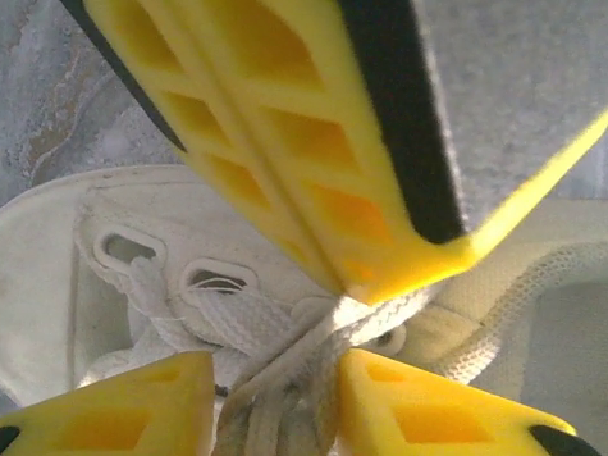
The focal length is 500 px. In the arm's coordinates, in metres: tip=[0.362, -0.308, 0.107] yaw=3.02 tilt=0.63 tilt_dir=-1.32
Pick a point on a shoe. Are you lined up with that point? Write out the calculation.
Shoe: pixel (108, 272)
Spot straight below the gripper: (273, 379)
Gap right in the image: about -0.055 m
Gap up in the image: about 0.019 m
Image right, in the arm's axes = (cos(yaw), sin(yaw)) = (cos(3.02), sin(3.02)) = (-0.993, 0.121)
Image up, in the arm's axes = (-sin(yaw), cos(yaw)) = (-0.121, -0.993)
Move = gap right * image right + gap up * image up = -0.055 * (-0.993, 0.121) + 0.019 * (-0.121, -0.993) = (0.052, -0.026) m
Goal = tip + move = (0.362, -0.308) + (0.052, -0.026) = (0.414, -0.334) m
Distance to move = sqrt(0.052^2 + (-0.026)^2) = 0.058 m
Lined up (within 0.02 m)? 0.058 >= 0.02, so no
